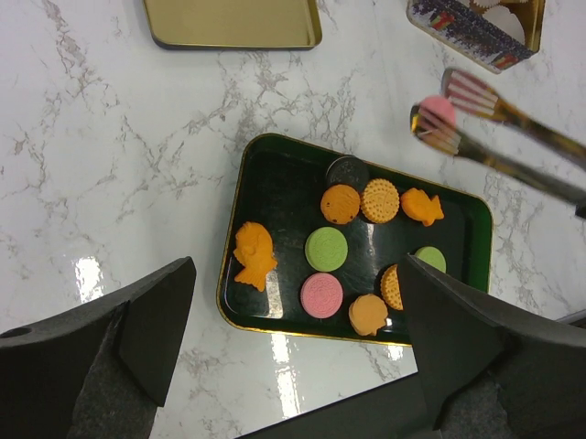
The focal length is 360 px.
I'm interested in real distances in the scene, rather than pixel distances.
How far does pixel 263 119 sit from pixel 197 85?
6.9 cm

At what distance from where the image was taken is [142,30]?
0.33 metres

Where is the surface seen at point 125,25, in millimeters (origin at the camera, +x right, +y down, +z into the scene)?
(-155, -176, 320)

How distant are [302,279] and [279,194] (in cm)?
8.7

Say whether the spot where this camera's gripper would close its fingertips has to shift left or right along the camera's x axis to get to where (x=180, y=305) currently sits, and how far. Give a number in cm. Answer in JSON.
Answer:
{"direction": "left", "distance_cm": 4.1}

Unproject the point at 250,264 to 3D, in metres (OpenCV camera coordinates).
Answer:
(-0.043, 0.040, 0.324)

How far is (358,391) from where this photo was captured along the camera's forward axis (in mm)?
372

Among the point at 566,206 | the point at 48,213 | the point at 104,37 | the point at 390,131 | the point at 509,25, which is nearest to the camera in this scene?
the point at 48,213

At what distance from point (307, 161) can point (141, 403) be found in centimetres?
29.7

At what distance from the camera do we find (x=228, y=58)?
1.158ft

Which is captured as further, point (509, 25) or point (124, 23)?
point (509, 25)

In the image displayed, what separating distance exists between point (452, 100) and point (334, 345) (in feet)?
0.86

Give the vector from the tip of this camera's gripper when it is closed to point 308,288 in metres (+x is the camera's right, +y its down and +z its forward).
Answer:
(0.011, 0.047, 0.200)

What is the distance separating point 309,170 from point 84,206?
0.676 ft

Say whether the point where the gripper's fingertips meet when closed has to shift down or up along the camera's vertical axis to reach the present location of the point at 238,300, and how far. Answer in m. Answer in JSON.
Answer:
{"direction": "down", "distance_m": 0.055}

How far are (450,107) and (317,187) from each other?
0.477 feet

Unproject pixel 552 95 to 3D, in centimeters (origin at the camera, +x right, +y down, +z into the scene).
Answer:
(38.7, -19.1, 54.1)

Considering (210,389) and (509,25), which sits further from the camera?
(509,25)

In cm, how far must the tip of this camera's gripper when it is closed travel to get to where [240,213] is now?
19.9

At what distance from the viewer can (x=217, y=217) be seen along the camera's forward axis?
1.098 feet

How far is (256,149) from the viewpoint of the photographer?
13.54 inches

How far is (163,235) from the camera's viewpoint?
315 mm

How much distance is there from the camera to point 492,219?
43.3 centimetres

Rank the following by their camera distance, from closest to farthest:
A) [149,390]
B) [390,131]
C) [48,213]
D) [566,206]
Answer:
[149,390] → [48,213] → [390,131] → [566,206]

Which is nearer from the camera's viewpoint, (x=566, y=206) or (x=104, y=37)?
(x=104, y=37)

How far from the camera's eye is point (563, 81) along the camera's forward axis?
1.823 feet

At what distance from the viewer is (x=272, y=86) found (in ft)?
1.21
